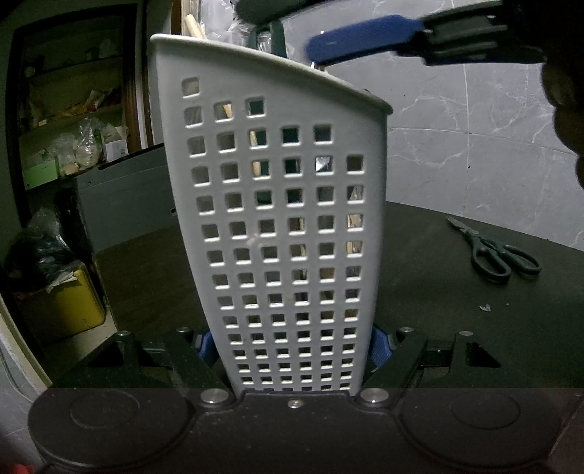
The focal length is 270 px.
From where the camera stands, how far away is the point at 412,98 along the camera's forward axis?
1.236 feet

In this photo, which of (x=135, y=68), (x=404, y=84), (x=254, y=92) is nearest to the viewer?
(x=254, y=92)

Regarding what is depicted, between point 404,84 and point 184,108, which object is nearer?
point 184,108

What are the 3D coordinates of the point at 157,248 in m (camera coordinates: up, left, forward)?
(0.002, 0.193, 0.354)

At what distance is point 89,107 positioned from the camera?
1.18 metres

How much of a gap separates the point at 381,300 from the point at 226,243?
6.54 inches

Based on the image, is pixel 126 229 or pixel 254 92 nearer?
pixel 254 92

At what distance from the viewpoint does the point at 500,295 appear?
194 millimetres

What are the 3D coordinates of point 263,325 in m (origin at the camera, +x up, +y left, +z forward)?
(-0.027, 0.011, 0.094)

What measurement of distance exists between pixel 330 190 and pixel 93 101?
1.92 m

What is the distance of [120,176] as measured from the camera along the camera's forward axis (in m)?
0.81

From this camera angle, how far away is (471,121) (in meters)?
0.32

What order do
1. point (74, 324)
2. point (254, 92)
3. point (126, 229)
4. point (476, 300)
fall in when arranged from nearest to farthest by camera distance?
point (254, 92) → point (476, 300) → point (126, 229) → point (74, 324)

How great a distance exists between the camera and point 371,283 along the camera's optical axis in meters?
0.09

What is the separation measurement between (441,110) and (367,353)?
420 millimetres

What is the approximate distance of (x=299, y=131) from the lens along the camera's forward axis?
0.07 metres

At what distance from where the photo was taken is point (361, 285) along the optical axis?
0.286 ft

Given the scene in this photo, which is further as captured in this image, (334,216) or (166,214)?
(166,214)

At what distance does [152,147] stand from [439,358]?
109.4 centimetres

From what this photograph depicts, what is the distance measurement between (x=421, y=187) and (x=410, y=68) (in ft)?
0.70

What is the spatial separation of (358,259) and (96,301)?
1.55 m

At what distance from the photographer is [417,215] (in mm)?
403

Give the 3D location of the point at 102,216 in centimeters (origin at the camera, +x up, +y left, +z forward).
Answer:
(12.1, 68.8, 79.9)
